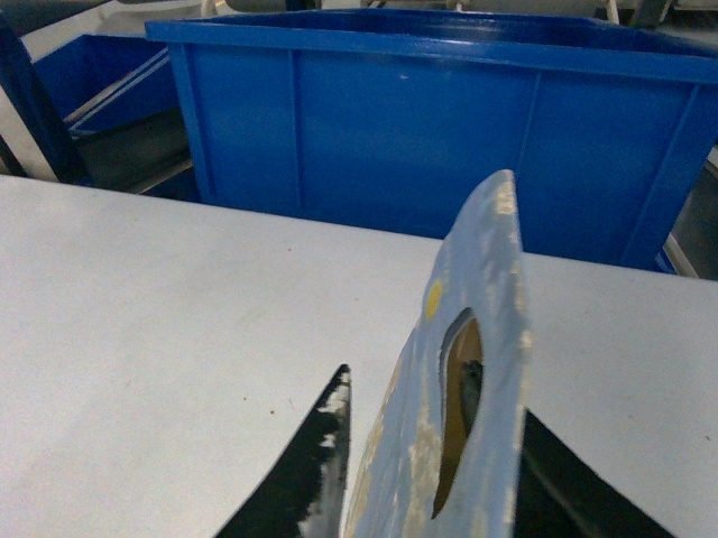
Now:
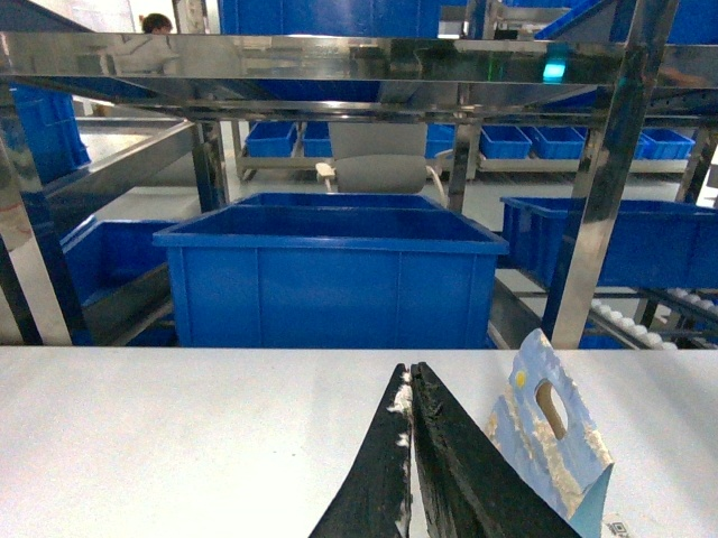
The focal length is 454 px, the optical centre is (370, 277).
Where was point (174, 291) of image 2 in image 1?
[184, 118]
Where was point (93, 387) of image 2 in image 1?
[48, 241]
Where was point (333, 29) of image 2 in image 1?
out of view
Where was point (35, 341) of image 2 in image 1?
[18, 171]
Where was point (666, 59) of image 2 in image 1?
out of view
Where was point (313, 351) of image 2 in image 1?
[360, 232]
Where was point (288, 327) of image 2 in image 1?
[340, 189]
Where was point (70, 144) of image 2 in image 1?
out of view
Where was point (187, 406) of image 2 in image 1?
[151, 291]
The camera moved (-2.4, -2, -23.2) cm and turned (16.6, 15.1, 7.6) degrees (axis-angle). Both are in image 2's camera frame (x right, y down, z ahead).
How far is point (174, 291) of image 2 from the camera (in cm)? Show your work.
Match in image 1: (184, 118)
Lens distortion: small
Without the rotation = (184, 118) rotated by (-16.6, -15.1, -7.6) degrees = (25, 279)
Disparity in x = 25 - 174 = -149 px
Pixels from centre = 25 - 370 = -345 px
Depth = (focal length · move right - pixels from centre · move ahead) / disparity = (454 · (-2.4) - (-345) · (-23.2)) / (-149) = (-1089.6 - 8004) / (-149) = -9093.6 / (-149) = 61.0 cm
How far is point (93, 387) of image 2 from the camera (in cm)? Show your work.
Match in image 1: (48, 241)
Lens distortion: small
Without the rotation = (48, 241) rotated by (-16.6, -15.1, -7.6) degrees = (-192, 451)
Disparity in x = -192 - 93 = -285 px
Pixels from centre = -192 - 370 = -562 px
Depth = (focal length · move right - pixels from centre · move ahead) / disparity = (454 · (-2.4) - (-562) · (-23.2)) / (-285) = (-1089.6 - 13038.4) / (-285) = -14128 / (-285) = 49.6 cm
